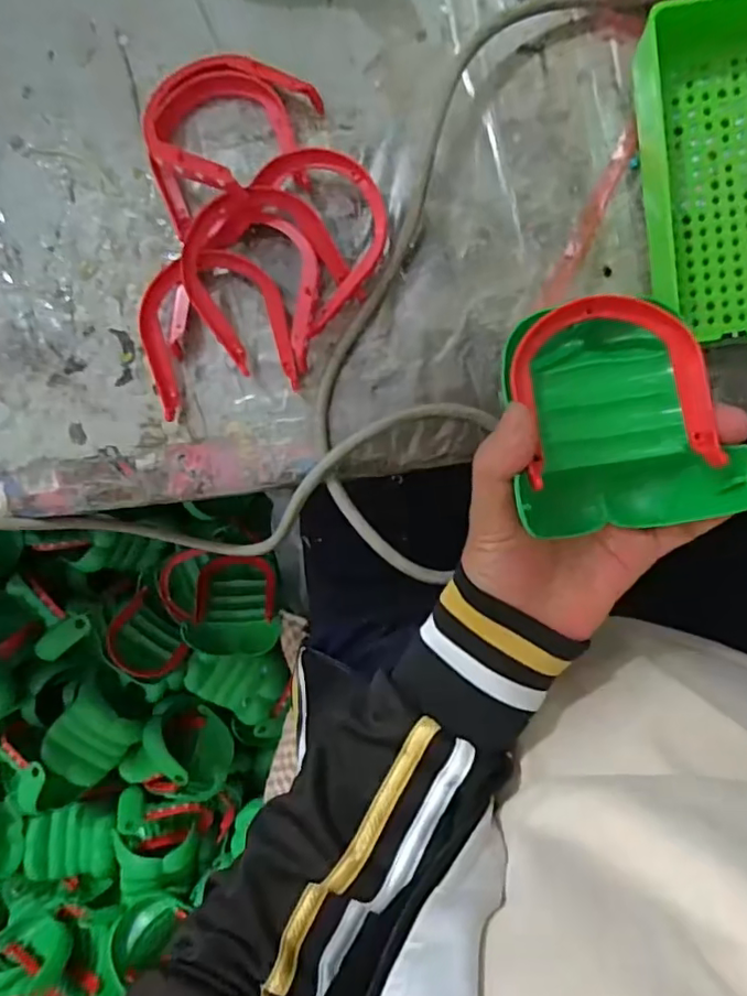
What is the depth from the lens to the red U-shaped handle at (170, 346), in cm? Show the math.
Edges: (147, 288), (295, 374)
True size across the view: about 8.7 cm
Size in pixels = sqrt((295 - 147)^2 + (374 - 288)^2) = 171 px
Focal length: about 630 px
Distance from the camera = focal length * true size / size in pixels = 630 * 8.7 / 171 = 32.1 cm
